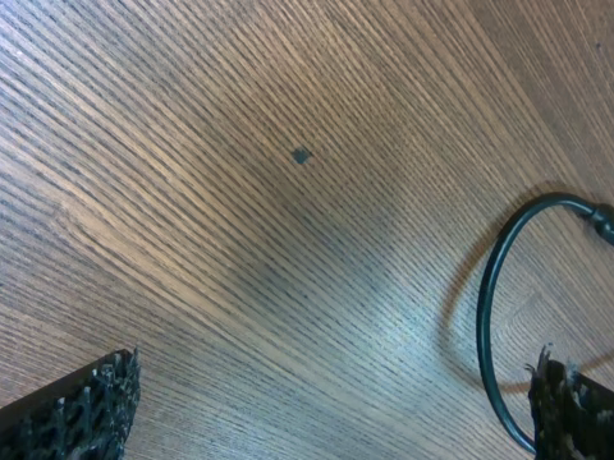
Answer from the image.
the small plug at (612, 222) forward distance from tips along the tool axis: 9.7 cm
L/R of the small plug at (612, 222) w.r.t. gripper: right
